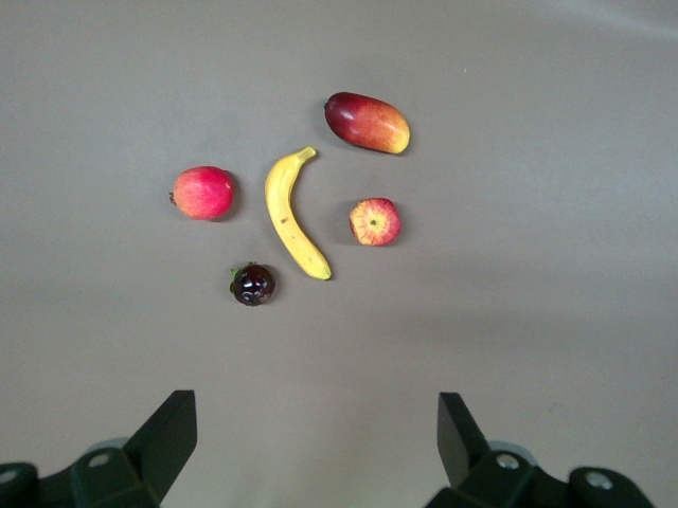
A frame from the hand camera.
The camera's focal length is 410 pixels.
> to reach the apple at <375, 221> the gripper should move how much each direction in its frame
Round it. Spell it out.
right by five centimetres / up by eight centimetres / forward by thirty-nine centimetres
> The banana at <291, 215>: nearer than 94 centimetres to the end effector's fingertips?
yes
